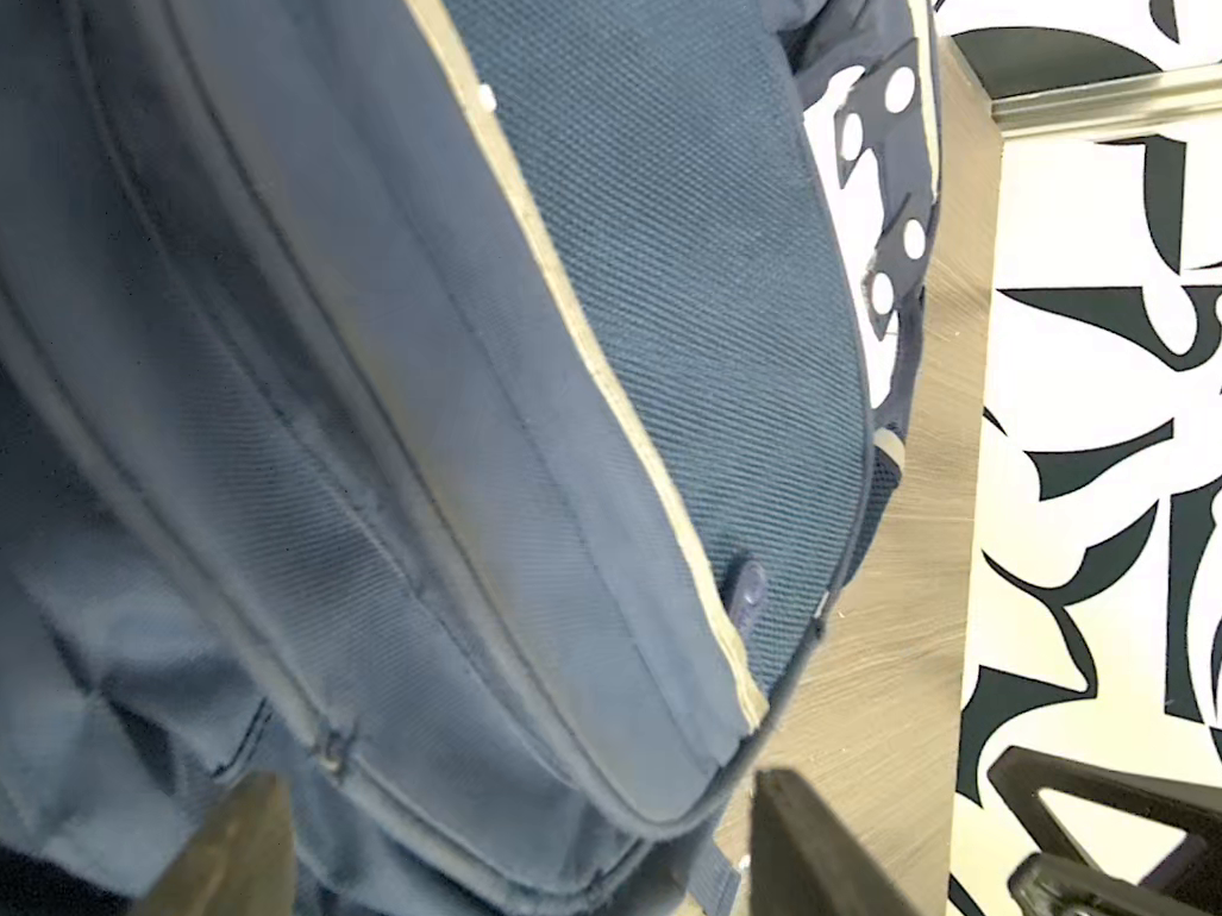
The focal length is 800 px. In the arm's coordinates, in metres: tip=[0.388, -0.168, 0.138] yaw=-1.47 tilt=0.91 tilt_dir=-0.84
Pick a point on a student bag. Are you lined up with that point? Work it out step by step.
Student bag: pixel (207, 326)
Spot straight below the gripper: (298, 725)
Offset right in the image: about -0.015 m
Offset up in the image: about 0.057 m
Image right, in the arm's axes = (cos(yaw), sin(yaw)) = (cos(-1.47), sin(-1.47)) = (0.101, -0.995)
Image up, in the arm's axes = (-sin(yaw), cos(yaw)) = (0.995, 0.101)
Move = offset right * image right + offset up * image up = -0.015 * (0.101, -0.995) + 0.057 * (0.995, 0.101) = (0.055, 0.021) m
New position = tip + move = (0.388, -0.168) + (0.055, 0.021) = (0.443, -0.147) m
Distance to move = sqrt(0.055^2 + 0.021^2) = 0.059 m
Lined up (within 0.02 m)? 0.059 >= 0.02, so no
